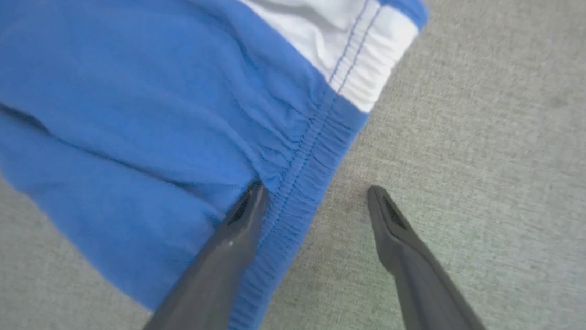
Operator: In this picture, how far from the camera is the surface at 152,263? Use a full sentence.
Robot: Measured from the camera, the surface at 152,263 is 4.2 in away.
Operator: Please report the distance between the lens and the surface at 94,54. Use a full sentence.
Robot: The estimated depth of the surface at 94,54 from the camera is 4.5 in.
Operator: Guess how far the surface at 442,42 is from the lens. Use a full sentence.
Robot: From the lens, the surface at 442,42 is about 4.2 in away.
Operator: Along the viewing direction, how far away is the surface at 248,91? Use a full sentence.
Robot: The range from the camera to the surface at 248,91 is 4.2 in.
Operator: What is the true 3D distance from the surface at 442,42 to the surface at 248,91? Use a full sentence.
Robot: distance from the surface at 442,42 to the surface at 248,91 is roughly 3.3 in
Operator: Depth of the surface at 315,209 from the viewer? Use a full sentence.
Robot: The scene depth at the surface at 315,209 is 4.1 in.
Operator: please estimate depth for the surface at 315,198
Use a full sentence.
Robot: The z-distance from the camera to the surface at 315,198 is 4.1 in.
